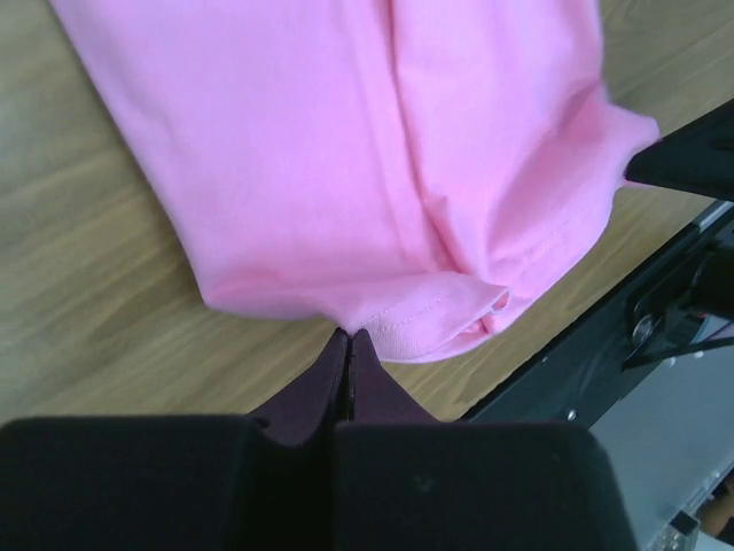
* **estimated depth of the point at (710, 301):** 15.1 inches
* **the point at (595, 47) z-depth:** 9.2 inches
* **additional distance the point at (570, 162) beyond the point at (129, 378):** 2.2 inches
